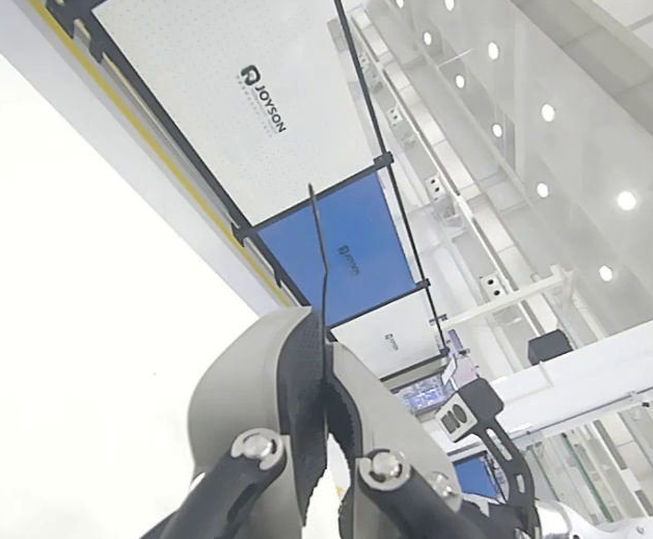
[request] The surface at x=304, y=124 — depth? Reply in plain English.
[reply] 2.55 metres.
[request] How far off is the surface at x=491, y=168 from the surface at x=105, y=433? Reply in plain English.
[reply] Around 7.78 metres, point to point.
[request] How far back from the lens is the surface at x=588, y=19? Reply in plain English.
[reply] Roughly 5.67 metres.
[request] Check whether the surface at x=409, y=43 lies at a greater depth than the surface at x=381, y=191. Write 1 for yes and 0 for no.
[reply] 1
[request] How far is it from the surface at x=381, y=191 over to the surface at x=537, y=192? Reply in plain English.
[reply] Just about 4.93 metres.
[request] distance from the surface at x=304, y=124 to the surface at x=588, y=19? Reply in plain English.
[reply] approx 4.77 metres
